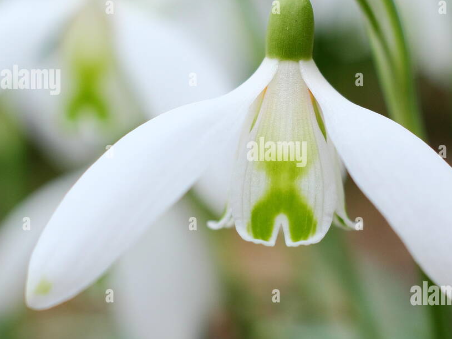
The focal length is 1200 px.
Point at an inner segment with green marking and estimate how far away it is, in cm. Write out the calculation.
Location: (285, 162)
Endpoints: (287, 242), (288, 61)
Span in pixels = √((288 − 287)² + (242 − 61)²) = 181 px
Real span ≈ 1.3 cm
Depth = focal length × real span / span in pixels = 1200 × 1.3 / 181 = 8.6 cm
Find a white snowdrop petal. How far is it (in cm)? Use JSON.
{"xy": [422, 203], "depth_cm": 8.0}
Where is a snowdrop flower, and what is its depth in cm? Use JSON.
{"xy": [279, 182], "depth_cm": 8.6}
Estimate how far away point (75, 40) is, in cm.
11.2
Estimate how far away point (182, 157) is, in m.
0.08
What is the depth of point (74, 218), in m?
0.08
